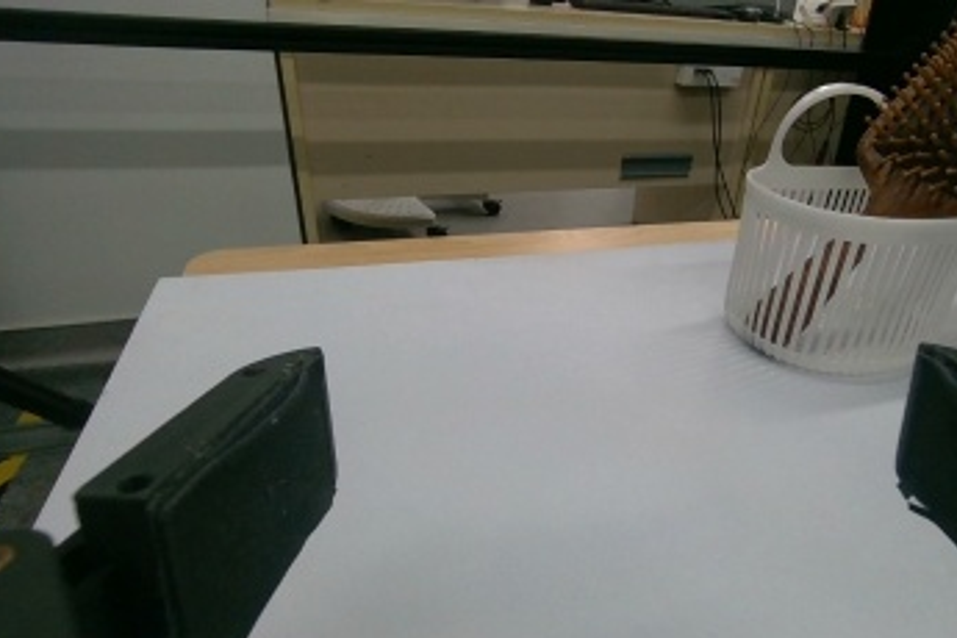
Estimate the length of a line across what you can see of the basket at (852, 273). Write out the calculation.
True span ~ 12.6 cm
Edges: (748, 186), (956, 291)
Apparent span = sqrt((956 - 748)**2 + (291 - 186)**2) = 233 px
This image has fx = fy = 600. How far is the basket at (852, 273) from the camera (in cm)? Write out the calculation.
Depth = focal length * true span / apparent span = 600 * 12.6 / 233 = 32.4 cm
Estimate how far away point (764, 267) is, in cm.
32.7
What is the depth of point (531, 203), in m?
2.30
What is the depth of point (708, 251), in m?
0.48
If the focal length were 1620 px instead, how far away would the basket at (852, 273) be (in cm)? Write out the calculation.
Depth = focal length * true span / apparent span = 1620 * 12.6 / 233 = 87.6 cm
